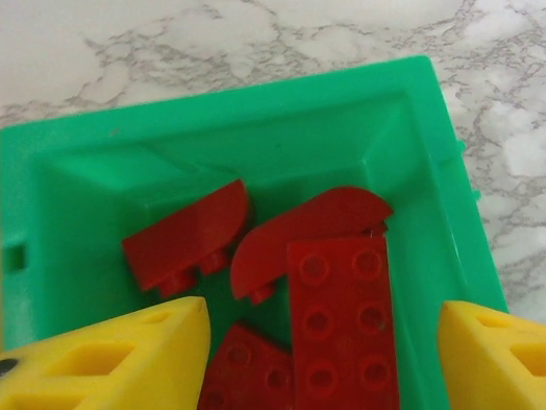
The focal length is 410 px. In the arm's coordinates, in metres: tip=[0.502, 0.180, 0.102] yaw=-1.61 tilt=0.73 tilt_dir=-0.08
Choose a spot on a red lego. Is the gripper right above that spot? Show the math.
Red lego: at (344, 350)
Where the gripper would land: (321, 314)
Offset right in the image: about 0.007 m
Offset up in the image: about -0.010 m
Image right, in the arm's axes = (cos(yaw), sin(yaw)) = (cos(-1.61), sin(-1.61)) = (-0.039, -0.999)
Image up, in the arm's axes = (-sin(yaw), cos(yaw)) = (0.999, -0.039)
Move = offset right * image right + offset up * image up = 0.007 * (-0.039, -0.999) + (-0.010) * (0.999, -0.039) = (-0.010, -0.007) m
Goal = tip + move = (0.502, 0.180) + (-0.010, -0.007) = (0.492, 0.173) m
Distance to move = sqrt((-0.010)^2 + (-0.007)^2) = 0.012 m
Lined up (within 0.02 m)? 0.012 < 0.02, so yes
